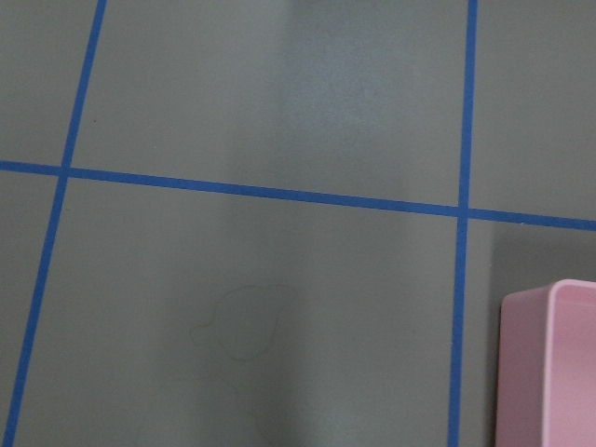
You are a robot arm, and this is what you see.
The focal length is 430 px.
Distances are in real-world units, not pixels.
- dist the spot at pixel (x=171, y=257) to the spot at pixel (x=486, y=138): 334mm
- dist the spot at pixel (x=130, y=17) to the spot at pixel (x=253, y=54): 141mm
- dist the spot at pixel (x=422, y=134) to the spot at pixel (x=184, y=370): 325mm
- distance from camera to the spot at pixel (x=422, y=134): 433mm
